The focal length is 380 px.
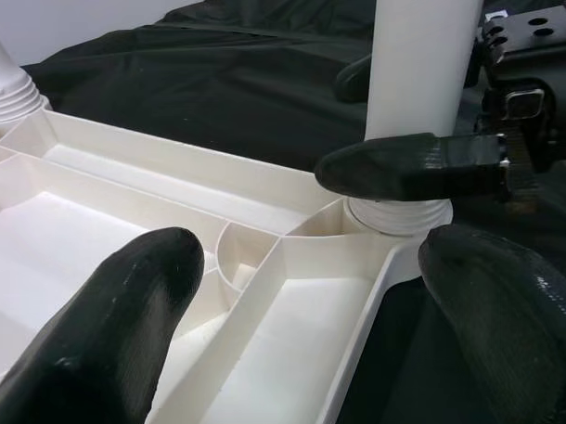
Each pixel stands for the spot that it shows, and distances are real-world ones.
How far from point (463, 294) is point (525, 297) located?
1.8 cm

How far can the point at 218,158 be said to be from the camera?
0.827 ft

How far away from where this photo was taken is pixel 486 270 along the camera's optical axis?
0.075 metres

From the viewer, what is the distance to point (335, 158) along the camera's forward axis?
0.180m

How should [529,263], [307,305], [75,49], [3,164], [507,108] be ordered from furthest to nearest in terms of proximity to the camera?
[75,49] > [3,164] > [307,305] > [507,108] > [529,263]

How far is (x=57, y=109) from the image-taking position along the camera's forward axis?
37.0 centimetres

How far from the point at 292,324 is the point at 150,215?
116 mm

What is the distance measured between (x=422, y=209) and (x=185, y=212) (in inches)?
5.22

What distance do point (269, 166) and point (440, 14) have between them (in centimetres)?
12.6

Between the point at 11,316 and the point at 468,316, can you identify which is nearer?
the point at 468,316

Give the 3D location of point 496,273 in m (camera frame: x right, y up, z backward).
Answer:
(0.041, -0.012, -0.072)

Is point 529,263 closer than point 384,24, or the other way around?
point 529,263

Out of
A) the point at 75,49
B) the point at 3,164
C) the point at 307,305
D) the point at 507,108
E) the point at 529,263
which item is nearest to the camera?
the point at 529,263

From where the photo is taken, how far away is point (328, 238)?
19.8 centimetres

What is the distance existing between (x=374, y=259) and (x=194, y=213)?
105mm

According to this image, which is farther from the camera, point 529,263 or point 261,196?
point 261,196

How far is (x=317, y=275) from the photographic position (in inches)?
8.33

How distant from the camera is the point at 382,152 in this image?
158mm

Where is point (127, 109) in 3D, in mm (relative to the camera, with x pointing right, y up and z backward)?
(-147, 97, -356)

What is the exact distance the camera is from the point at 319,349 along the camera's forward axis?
0.183 metres

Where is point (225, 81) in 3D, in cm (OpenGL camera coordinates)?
(-6.0, 13.6, -39.4)

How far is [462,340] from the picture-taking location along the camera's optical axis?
0.082 metres

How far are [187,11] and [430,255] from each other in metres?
0.627
